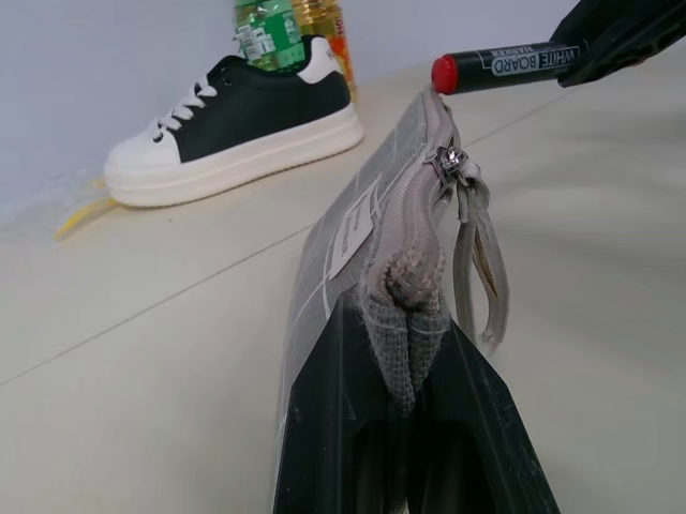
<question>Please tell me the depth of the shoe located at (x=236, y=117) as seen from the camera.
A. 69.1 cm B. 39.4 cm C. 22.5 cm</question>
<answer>B</answer>
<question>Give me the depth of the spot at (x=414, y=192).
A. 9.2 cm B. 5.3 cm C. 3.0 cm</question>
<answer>A</answer>
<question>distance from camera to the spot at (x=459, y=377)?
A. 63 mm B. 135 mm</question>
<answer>A</answer>
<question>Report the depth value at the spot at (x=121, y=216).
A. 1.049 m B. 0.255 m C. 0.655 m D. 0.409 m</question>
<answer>D</answer>
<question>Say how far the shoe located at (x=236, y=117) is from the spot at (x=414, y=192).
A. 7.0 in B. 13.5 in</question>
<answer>B</answer>
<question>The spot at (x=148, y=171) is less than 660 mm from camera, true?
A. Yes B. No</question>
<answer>A</answer>
